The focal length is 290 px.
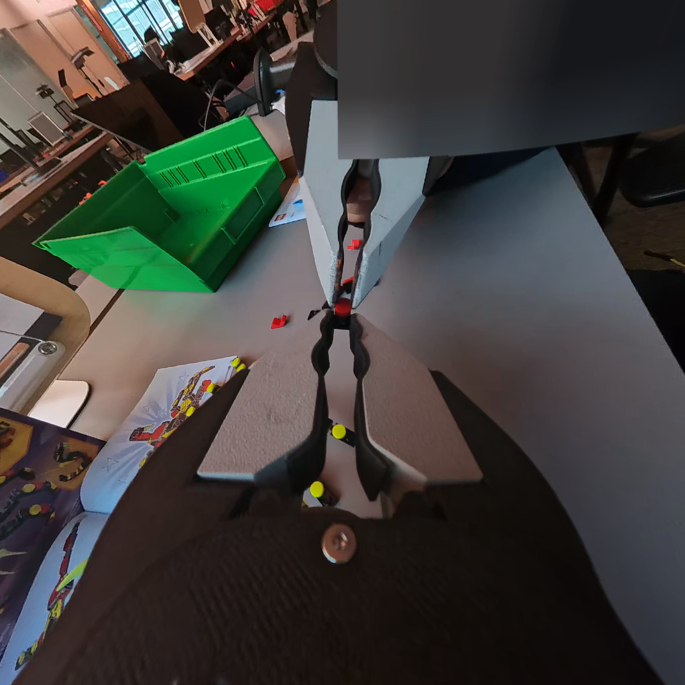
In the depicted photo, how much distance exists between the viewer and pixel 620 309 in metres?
0.166

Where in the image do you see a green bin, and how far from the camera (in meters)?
(167, 229), 0.535 meters

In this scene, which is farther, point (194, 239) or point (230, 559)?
point (194, 239)

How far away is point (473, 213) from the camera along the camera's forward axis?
0.257 meters

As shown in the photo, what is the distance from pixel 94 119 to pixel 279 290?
694 mm

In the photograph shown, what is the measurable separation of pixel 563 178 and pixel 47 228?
7.121ft

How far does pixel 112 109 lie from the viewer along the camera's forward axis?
642 millimetres

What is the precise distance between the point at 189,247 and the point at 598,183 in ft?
5.040

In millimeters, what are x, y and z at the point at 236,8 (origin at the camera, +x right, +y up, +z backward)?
(-1111, 3493, -3007)

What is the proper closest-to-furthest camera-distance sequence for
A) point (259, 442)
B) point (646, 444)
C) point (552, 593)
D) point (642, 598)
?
point (552, 593), point (259, 442), point (642, 598), point (646, 444)

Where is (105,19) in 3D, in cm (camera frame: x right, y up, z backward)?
(-390.9, 531.3, -473.2)

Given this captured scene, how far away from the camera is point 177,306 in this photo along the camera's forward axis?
1.183ft

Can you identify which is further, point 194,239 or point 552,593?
point 194,239

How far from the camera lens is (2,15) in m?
4.271

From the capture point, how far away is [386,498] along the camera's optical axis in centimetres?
15.1

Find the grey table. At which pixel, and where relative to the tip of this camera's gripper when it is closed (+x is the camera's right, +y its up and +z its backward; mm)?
(500, 296), offset (110, 17, -47)

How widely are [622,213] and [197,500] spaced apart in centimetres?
152.5

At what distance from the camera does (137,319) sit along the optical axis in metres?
0.380

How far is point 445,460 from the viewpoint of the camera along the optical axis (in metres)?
0.068
